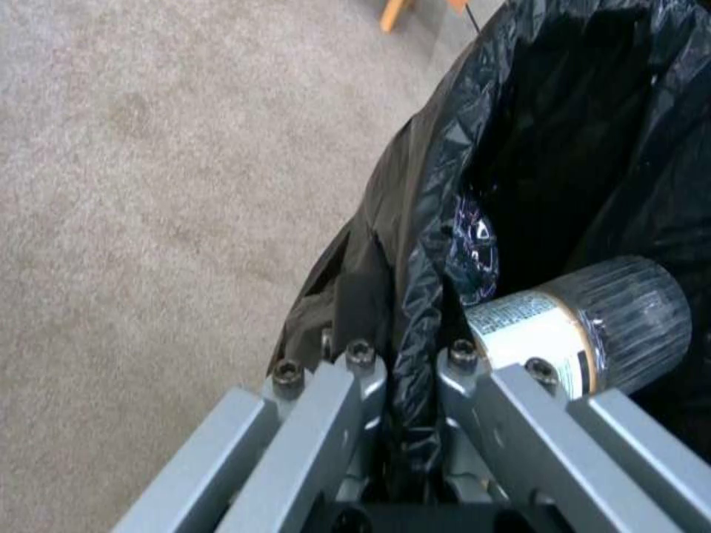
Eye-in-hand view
Input: Which of pixel 561,194 and the black bag @ 422,310 is the camera farther from?
Output: pixel 561,194
Input: Estimate the distance that separates the black bag @ 422,310 and pixel 561,194. Report lengths in m. Leave out the unit.
Output: 0.132
Input: does pixel 273,298 sit closer to the lens than pixel 377,387 does
Return a boolean.
Output: False
Input: Camera-to-pixel 490,48 range (m)? Leave out the unit.
Output: 0.100
Input: If I'm looking through this camera, how far away is pixel 32,186 (m)? Leave out the unit.
Output: 0.432
